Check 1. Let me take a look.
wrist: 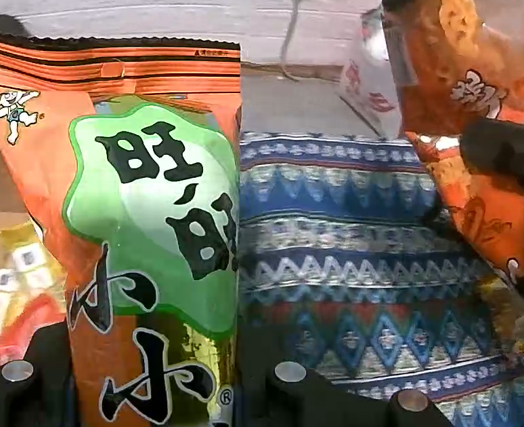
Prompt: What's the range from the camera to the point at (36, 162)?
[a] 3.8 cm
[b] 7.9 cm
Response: [b] 7.9 cm

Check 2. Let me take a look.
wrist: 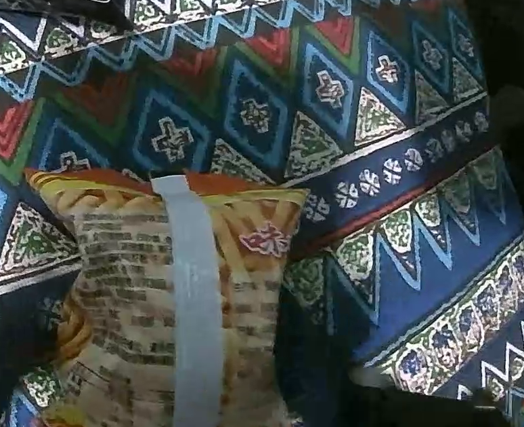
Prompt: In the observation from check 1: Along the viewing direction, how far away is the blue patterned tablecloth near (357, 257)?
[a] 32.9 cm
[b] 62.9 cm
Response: [a] 32.9 cm

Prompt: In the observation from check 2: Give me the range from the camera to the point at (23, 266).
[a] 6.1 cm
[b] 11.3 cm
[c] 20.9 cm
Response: [b] 11.3 cm

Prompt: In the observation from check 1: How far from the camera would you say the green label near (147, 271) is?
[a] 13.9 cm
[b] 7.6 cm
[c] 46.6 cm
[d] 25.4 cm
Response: [b] 7.6 cm

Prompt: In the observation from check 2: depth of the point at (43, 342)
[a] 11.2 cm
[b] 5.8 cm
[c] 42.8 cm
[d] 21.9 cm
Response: [a] 11.2 cm

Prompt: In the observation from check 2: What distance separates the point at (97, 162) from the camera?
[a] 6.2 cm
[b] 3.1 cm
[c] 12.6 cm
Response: [c] 12.6 cm

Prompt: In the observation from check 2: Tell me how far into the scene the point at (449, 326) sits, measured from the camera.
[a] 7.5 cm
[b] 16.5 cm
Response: [b] 16.5 cm

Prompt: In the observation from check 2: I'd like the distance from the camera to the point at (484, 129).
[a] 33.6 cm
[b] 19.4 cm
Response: [b] 19.4 cm

